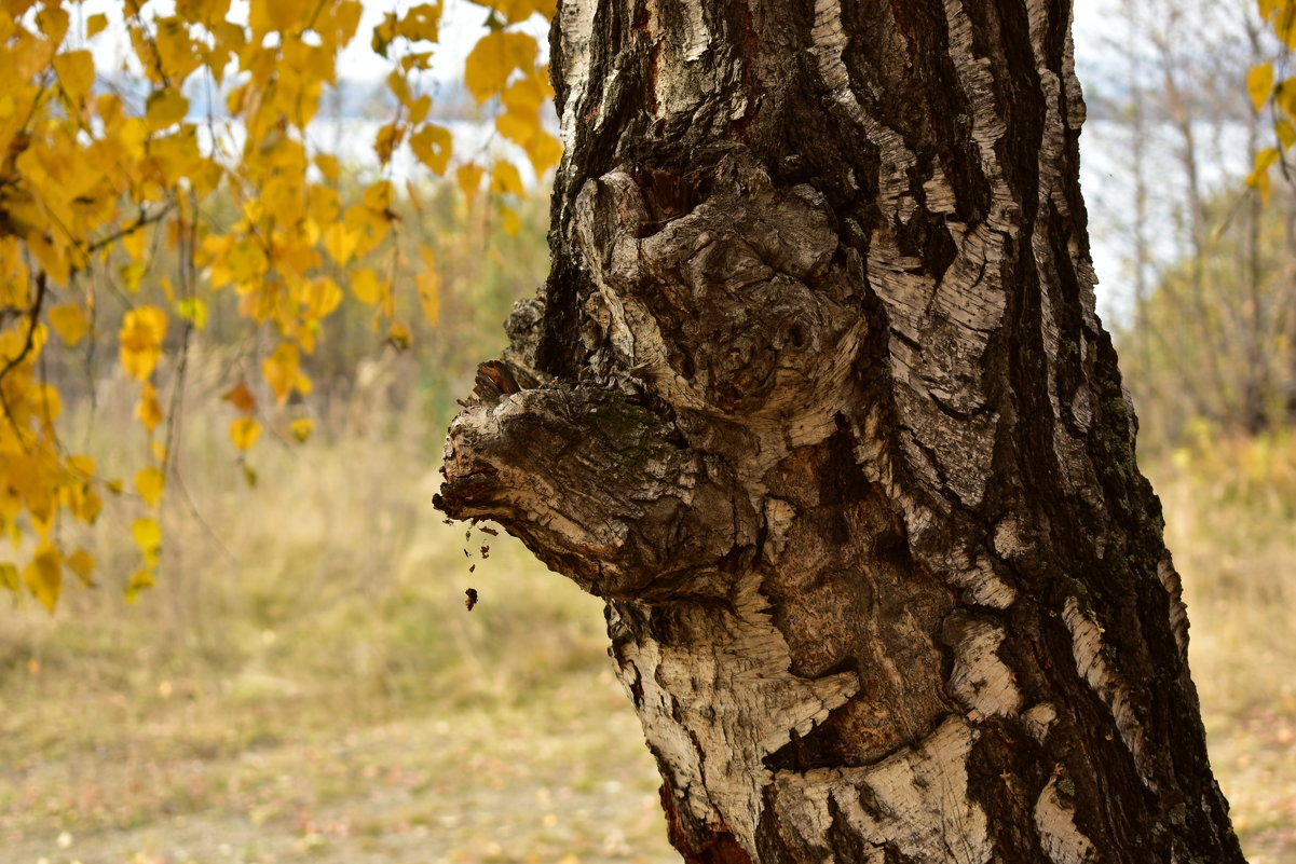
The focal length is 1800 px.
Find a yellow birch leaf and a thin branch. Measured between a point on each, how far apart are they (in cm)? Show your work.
Yellow birch leaf: pixel (430, 286), depth ≈ 131.1 cm
Thin branch: pixel (131, 228), depth ≈ 126.9 cm
Difference in the image plane ≈ 20.9 cm
Depth difference = 131.1 - 126.9 = 4.2 cm
Distance = sqrt(difference in the image plane^2 + depth difference^2) = sqrt(20.9^2 + 4.2^2) = 21.3 cm
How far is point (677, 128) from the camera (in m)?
0.773
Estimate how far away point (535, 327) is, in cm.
82.2
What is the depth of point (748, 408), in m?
0.745
